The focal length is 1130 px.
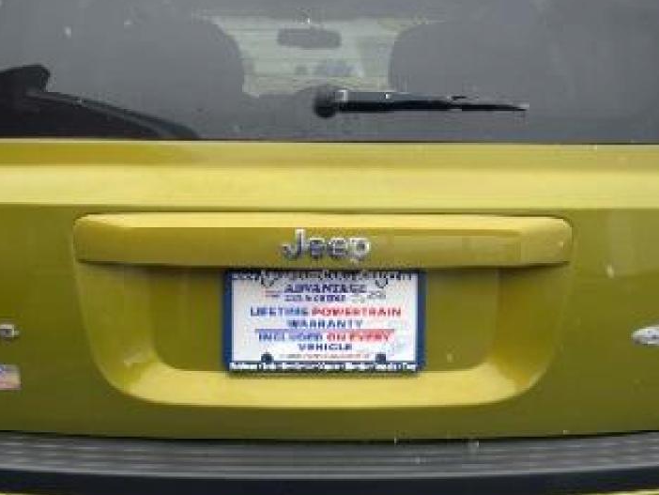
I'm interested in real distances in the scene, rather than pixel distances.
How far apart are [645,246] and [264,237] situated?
0.75 meters

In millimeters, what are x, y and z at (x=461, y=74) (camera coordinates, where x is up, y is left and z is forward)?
(352, -269, 2316)

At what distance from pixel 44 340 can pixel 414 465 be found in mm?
758

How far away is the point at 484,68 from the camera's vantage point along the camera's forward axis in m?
2.32

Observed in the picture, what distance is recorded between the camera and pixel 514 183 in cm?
221

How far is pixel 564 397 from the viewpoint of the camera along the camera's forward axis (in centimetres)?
224

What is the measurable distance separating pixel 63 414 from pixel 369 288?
650mm

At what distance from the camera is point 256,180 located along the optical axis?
2187 millimetres

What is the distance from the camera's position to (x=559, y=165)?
2247 mm

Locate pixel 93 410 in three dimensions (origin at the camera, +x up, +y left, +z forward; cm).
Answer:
(-32, 46, 221)

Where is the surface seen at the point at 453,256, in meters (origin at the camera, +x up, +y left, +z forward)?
(-0.02, -0.24, 2.18)

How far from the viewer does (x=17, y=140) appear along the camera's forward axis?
223 centimetres

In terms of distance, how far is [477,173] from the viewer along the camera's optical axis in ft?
7.29

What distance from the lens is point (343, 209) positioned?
2.16m

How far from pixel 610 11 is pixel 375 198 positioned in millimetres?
668

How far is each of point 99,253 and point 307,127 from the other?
47 centimetres

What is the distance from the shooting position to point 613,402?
226cm

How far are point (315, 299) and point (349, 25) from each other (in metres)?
0.63
